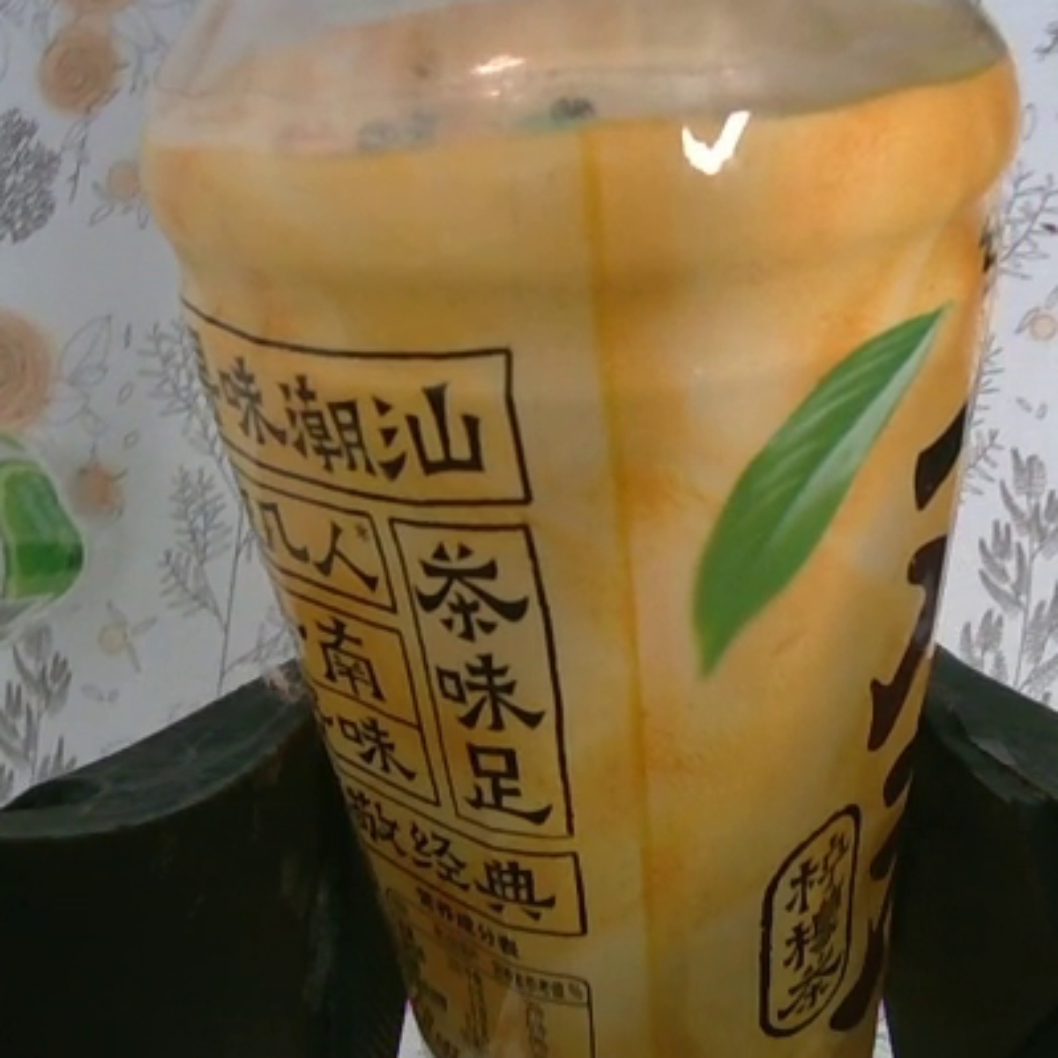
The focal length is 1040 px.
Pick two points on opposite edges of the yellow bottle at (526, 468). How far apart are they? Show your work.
Actual span ≈ 5.3 cm
Endpoints: (236, 468), (961, 468)
Span in pixels = 961 - 236 = 725 px
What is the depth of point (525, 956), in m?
0.080
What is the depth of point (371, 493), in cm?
6.6
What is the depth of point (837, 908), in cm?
8.6
